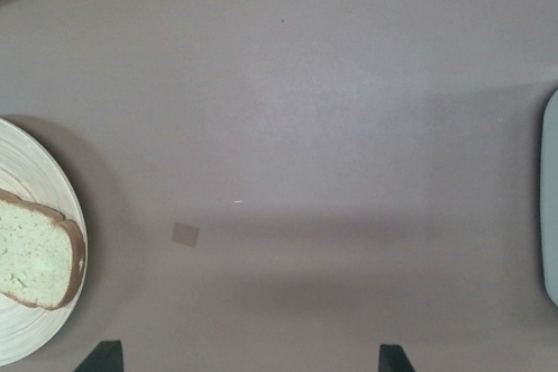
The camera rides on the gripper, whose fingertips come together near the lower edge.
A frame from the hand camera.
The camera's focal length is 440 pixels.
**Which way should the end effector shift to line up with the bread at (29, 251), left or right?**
The answer is left.

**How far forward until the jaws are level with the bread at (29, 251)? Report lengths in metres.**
Around 0.314 metres forward.

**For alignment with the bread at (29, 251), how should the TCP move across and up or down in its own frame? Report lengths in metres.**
It's 0.267 metres left and 0.037 metres down.

